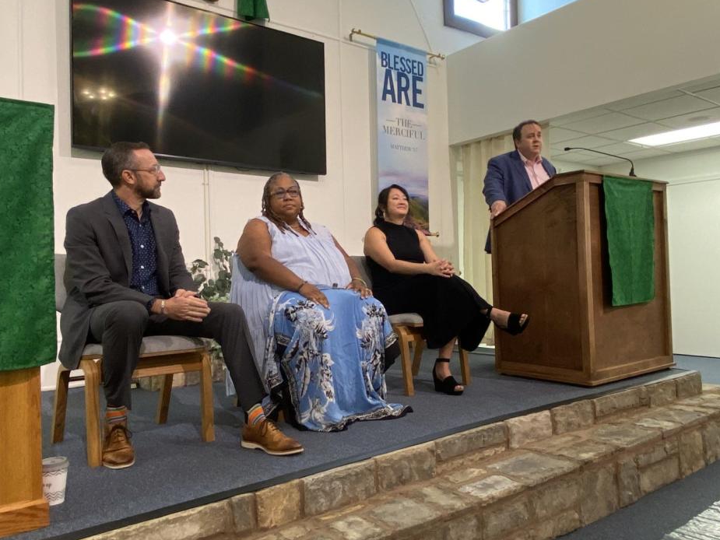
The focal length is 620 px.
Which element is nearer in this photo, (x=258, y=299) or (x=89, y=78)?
(x=258, y=299)

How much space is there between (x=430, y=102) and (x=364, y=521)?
4.82 meters

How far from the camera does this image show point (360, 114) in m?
5.30

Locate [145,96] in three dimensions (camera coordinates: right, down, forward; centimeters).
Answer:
(-138, -112, 407)

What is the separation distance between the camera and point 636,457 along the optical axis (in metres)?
2.37

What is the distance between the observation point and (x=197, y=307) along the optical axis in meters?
2.04

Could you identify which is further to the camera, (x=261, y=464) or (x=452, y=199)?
(x=452, y=199)

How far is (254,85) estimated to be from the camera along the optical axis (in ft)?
15.0

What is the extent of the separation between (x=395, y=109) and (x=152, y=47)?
2.15 metres

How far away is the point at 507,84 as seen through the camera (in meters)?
5.44

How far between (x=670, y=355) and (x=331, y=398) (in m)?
2.10

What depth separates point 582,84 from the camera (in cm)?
481

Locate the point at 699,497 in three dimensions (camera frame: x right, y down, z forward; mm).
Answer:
(1318, 884, 2357)

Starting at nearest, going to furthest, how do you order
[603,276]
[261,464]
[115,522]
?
1. [115,522]
2. [261,464]
3. [603,276]

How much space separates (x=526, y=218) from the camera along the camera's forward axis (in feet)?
10.2

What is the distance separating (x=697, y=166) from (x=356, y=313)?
17.8 feet

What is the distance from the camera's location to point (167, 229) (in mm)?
2320

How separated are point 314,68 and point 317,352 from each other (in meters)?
3.27

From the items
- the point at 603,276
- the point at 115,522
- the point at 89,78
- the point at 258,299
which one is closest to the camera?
the point at 115,522

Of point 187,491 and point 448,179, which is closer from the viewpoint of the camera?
point 187,491

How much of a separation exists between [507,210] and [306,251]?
3.93ft

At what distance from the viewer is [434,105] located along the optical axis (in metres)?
5.90

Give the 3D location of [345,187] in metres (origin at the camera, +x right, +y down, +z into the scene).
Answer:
(-0.11, -0.69, 5.19)
